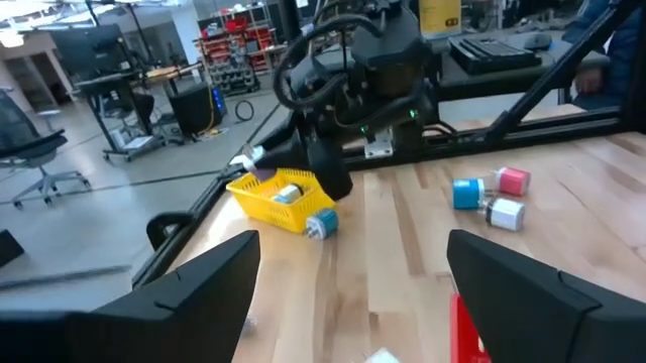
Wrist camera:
How wide is the blue-and-white plug adapter at (321, 223), for grasping purposes, in centimetres? Answer in JSON.
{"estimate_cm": 3.3}

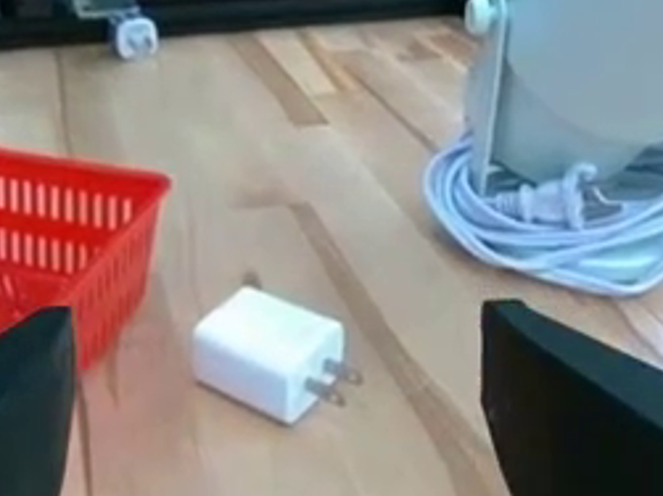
How wide is the white power adapter at (268, 346), for grasping purposes, in centimetres? Answer in JSON.
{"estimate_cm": 5.6}

